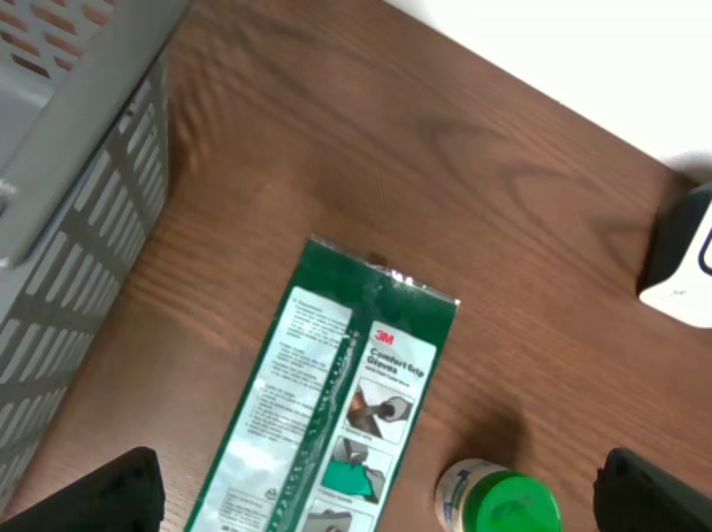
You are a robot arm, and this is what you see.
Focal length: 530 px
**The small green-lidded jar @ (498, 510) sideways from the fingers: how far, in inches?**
3.2 in to the right.

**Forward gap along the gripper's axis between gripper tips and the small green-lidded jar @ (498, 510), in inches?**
7.3 in.

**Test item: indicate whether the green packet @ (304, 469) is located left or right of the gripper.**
Left.

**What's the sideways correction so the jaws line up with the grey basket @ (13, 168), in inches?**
3.7 in to the left.

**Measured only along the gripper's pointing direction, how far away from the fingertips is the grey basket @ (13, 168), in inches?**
2.6 in.

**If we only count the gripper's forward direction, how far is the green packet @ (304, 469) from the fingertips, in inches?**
8.8 in.

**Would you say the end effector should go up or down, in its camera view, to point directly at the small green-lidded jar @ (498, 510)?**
Down.

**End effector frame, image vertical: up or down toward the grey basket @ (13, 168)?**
Up.

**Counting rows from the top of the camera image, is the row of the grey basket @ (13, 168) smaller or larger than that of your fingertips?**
Smaller.

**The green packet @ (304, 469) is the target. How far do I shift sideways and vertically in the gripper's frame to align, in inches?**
2.2 in to the left and 8.8 in down.

